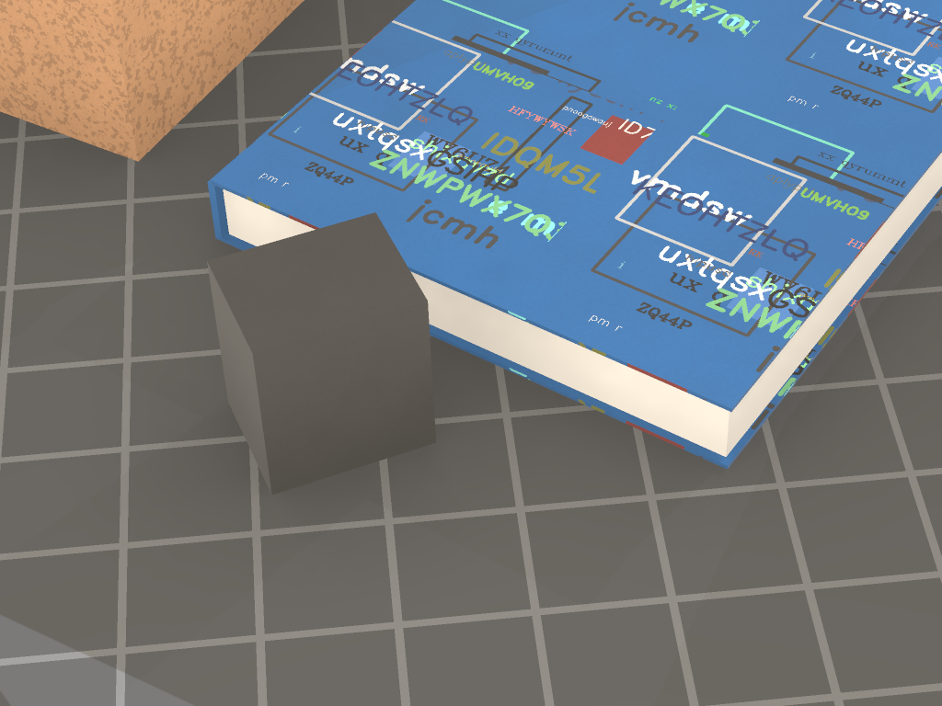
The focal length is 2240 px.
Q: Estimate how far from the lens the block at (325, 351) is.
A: 43.6 cm
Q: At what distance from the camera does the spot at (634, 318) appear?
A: 46.5 cm
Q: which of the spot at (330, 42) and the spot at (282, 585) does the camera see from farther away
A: the spot at (330, 42)
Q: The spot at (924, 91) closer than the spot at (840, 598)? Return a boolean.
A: false
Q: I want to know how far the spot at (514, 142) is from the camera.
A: 50.8 cm
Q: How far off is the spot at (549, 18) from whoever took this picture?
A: 54.1 cm
